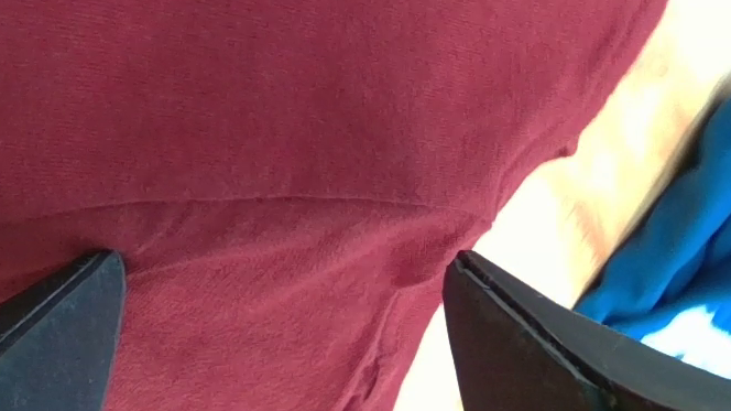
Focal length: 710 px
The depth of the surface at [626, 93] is 26.6 centimetres.
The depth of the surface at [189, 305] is 16.3 centimetres.
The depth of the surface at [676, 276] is 32.9 centimetres.
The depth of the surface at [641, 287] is 32.6 centimetres.
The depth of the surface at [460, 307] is 13.7 centimetres.
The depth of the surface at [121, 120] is 13.0 centimetres.
